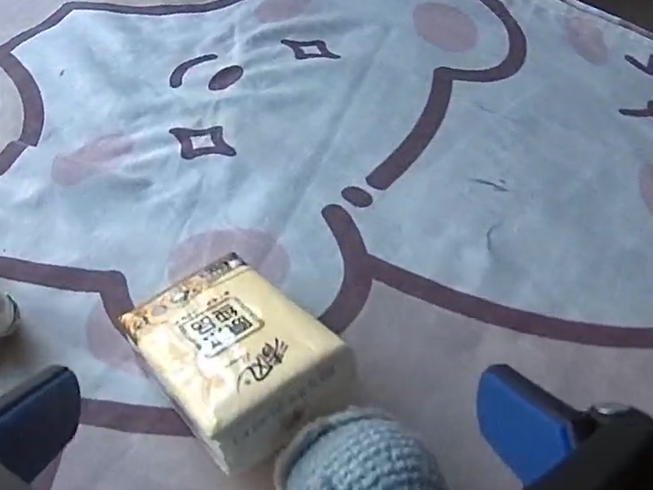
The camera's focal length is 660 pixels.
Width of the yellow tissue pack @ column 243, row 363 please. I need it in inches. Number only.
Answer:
2.0
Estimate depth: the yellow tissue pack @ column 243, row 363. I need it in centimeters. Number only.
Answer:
19.7
